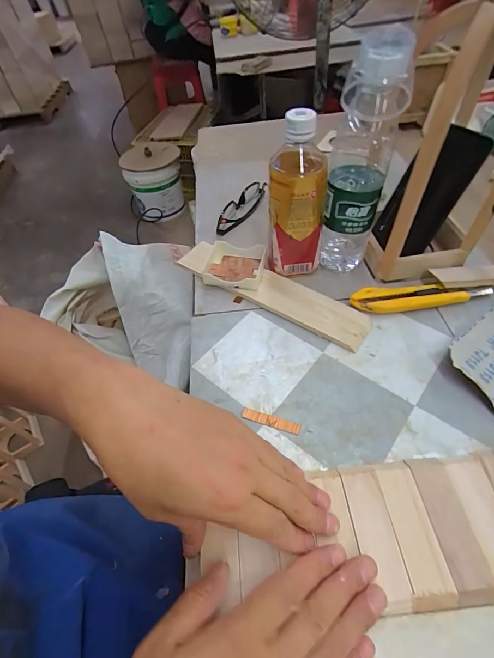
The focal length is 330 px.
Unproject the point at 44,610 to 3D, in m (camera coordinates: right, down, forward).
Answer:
(-0.178, 0.248, 0.289)

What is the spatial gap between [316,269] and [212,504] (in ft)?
1.087

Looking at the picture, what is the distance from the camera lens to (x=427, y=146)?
305 millimetres

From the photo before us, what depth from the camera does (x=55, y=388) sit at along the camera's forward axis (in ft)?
0.699

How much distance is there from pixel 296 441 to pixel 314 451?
0.018 m

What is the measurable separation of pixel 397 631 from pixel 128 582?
0.257m

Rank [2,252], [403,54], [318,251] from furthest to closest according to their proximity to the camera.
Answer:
[2,252] > [318,251] > [403,54]

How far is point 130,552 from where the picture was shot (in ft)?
1.173

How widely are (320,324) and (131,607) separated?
349 millimetres

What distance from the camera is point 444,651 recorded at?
217 millimetres

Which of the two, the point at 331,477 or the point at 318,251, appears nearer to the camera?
the point at 331,477

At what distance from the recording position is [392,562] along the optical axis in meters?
0.242

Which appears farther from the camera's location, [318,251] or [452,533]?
[318,251]

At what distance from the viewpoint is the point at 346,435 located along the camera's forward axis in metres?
0.311

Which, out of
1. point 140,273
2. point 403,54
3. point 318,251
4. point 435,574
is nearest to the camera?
point 435,574

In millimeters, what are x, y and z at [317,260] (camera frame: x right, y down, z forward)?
(93, -92, 439)

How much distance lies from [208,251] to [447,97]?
316 mm

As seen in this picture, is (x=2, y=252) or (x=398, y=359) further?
(x=2, y=252)

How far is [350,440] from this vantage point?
0.308 meters

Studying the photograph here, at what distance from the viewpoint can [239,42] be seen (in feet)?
4.641

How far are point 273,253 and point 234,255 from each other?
6.9 cm

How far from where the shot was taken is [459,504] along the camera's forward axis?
26.3 centimetres

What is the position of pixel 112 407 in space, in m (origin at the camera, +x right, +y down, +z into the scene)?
(-0.084, 0.049, 0.205)
